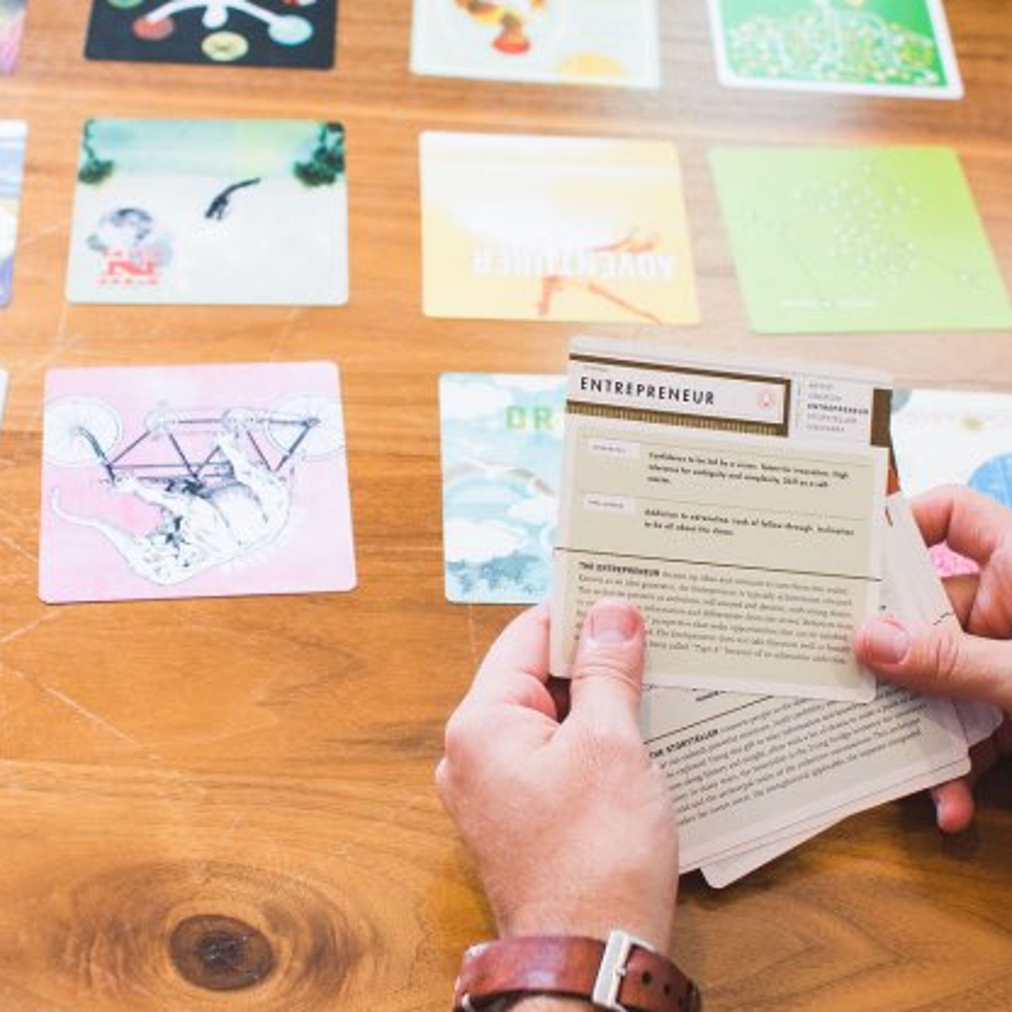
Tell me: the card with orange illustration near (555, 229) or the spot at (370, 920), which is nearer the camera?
The spot at (370, 920).
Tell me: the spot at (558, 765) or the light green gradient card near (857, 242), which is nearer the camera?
The spot at (558, 765).
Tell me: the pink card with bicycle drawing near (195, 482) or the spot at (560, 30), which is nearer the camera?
The pink card with bicycle drawing near (195, 482).
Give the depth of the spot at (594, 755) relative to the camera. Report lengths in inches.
30.0 inches.
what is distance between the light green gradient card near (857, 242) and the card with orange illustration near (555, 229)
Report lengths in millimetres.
116 millimetres.
